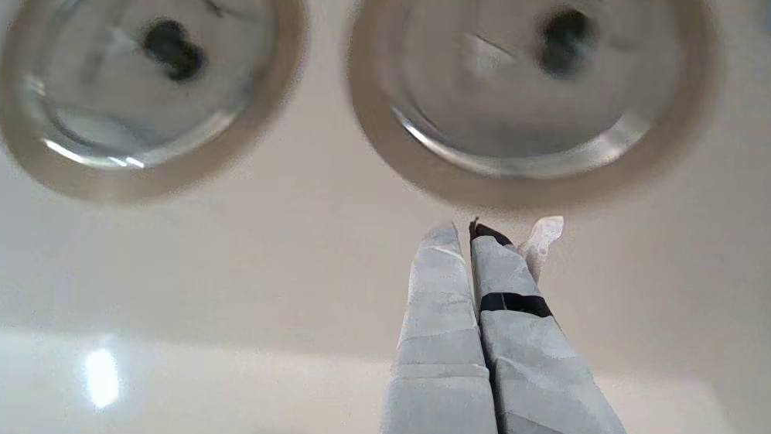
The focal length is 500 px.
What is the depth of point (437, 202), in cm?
39.9
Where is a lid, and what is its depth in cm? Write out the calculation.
Pixel: (528, 67)
Edges: (380, 79), (680, 79)
Size in pixels = 680 - 380 = 300 px
True size ~ 24.3 cm
Depth = focal length * true size / size in pixels = 500 * 24.3 / 300 = 40.5 cm
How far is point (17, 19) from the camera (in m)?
0.497
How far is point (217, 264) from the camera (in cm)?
40.6
